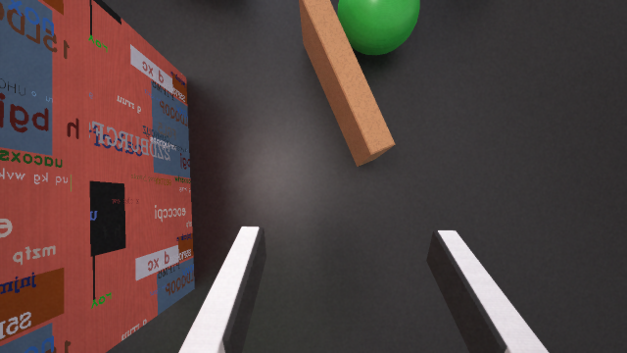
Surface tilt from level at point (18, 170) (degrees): 90
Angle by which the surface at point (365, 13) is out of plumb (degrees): 47
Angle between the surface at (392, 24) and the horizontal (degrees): 50
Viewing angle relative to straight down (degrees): 5
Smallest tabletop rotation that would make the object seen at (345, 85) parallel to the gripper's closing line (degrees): 66
